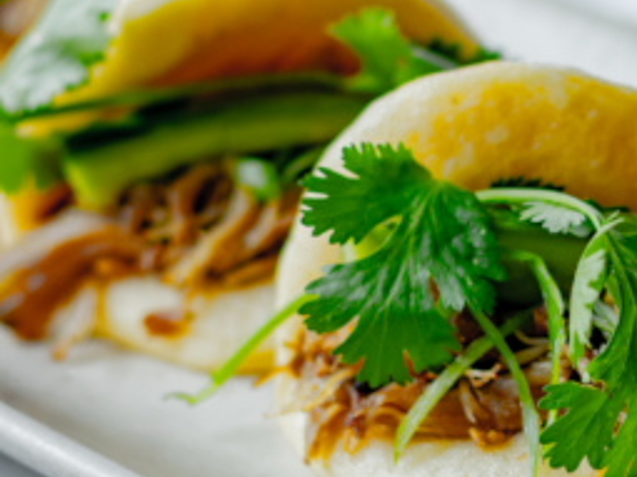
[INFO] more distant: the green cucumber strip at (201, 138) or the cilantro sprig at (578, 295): The green cucumber strip.
